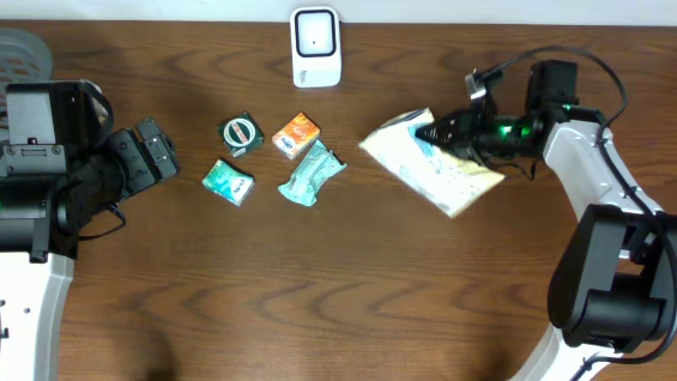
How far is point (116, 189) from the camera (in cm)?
55.9
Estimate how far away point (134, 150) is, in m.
0.57
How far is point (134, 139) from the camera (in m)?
0.57
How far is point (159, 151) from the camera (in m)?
0.59
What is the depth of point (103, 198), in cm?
53.3
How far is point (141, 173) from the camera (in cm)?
57.7
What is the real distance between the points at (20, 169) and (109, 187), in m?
0.10
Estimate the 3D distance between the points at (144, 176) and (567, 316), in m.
0.44
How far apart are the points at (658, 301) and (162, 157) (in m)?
0.50
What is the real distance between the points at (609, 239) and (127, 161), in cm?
47.0
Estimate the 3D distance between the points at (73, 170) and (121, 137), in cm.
8.9
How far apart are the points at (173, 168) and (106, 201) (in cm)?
8.2
